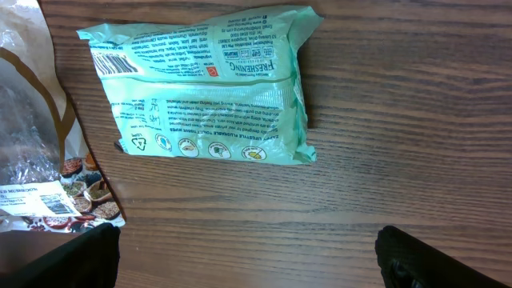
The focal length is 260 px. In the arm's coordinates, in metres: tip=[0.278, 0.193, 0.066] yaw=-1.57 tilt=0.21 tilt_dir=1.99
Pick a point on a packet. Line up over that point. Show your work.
Packet: at (207, 88)
Spot straight below the gripper: (271, 166)
Error right in the image: about -0.033 m
Error up in the image: about 0.039 m
Image right, in the arm's axes = (cos(yaw), sin(yaw)) = (cos(-1.57), sin(-1.57)) = (0.001, -1.000)
Image up, in the arm's axes = (-sin(yaw), cos(yaw)) = (1.000, 0.001)
Move = error right * image right + error up * image up = -0.033 * (0.001, -1.000) + 0.039 * (1.000, 0.001) = (0.039, 0.033) m
Target = tip + move = (0.278, 0.193) + (0.039, 0.033) = (0.317, 0.226) m
Distance to move = sqrt(0.039^2 + 0.033^2) = 0.051 m
Lined up to begin with (within 0.02 m)? 0.051 >= 0.02, so no
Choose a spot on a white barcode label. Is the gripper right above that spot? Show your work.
White barcode label: at (46, 203)
Spot straight below the gripper: (271, 166)
Error right in the image: about -0.165 m
Error up in the image: about -0.056 m
Image right, in the arm's axes = (cos(yaw), sin(yaw)) = (cos(-1.57), sin(-1.57)) = (0.001, -1.000)
Image up, in the arm's axes = (-sin(yaw), cos(yaw)) = (1.000, 0.001)
Move = error right * image right + error up * image up = -0.165 * (0.001, -1.000) + (-0.056) * (1.000, 0.001) = (-0.056, 0.165) m
Target = tip + move = (0.278, 0.193) + (-0.056, 0.165) = (0.222, 0.358) m
Distance to move = sqrt((-0.056)^2 + 0.165^2) = 0.174 m
Lined up (within 0.02 m)? 0.174 >= 0.02, so no
